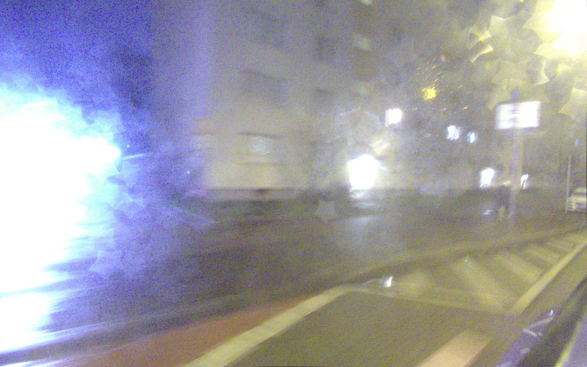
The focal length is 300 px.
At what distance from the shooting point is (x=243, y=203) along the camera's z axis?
12.0 meters

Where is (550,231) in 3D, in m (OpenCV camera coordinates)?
(7.88, 1.51, 9.15)

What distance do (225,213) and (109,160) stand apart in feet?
117

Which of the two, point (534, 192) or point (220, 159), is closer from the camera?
point (220, 159)

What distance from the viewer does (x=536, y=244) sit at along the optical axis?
7824 mm

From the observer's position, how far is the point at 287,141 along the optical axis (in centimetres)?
1534

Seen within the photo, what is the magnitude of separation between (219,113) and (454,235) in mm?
9935

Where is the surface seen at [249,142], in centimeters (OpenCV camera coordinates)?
(-190, -169, 1427)

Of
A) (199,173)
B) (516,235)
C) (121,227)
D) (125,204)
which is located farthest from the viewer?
(199,173)

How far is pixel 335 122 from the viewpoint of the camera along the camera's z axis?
56.5 feet

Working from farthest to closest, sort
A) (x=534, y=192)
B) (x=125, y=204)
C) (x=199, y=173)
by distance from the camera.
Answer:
(x=534, y=192) → (x=199, y=173) → (x=125, y=204)

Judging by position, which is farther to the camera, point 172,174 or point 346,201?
point 172,174

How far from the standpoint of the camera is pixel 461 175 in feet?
86.1

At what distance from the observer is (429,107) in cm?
2289

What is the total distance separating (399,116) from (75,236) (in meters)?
20.3

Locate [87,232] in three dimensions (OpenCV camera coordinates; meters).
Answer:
(-4.34, 1.09, 6.52)

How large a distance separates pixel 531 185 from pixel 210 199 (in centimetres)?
4911

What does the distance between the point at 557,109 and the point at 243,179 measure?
2354 inches

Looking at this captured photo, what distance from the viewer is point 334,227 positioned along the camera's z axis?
28.0 feet

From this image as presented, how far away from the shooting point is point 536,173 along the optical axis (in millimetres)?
38053

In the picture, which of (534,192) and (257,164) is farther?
(534,192)

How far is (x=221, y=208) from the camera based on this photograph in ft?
34.4

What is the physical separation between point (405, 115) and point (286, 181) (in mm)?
10920
